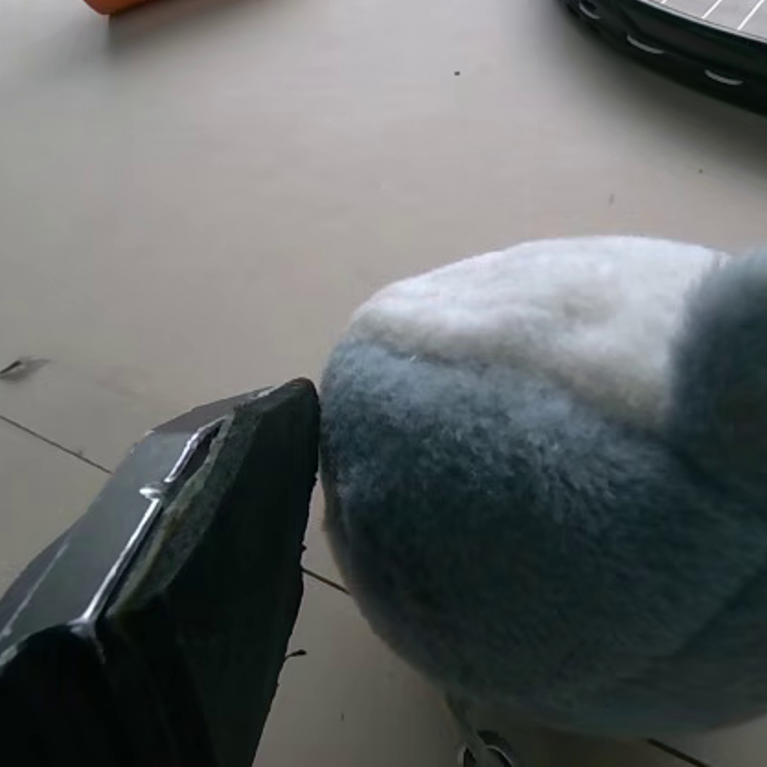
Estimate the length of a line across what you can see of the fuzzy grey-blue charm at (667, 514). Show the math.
Actual size ≈ 5.6 cm
Edge pixels: (626, 238), (700, 729)
Apparent size = sqrt((700 - 626)^2 + (729 - 238)^2) = 497 px
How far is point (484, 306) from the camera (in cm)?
8.5
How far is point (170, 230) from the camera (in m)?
0.209
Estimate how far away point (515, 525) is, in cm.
7.1
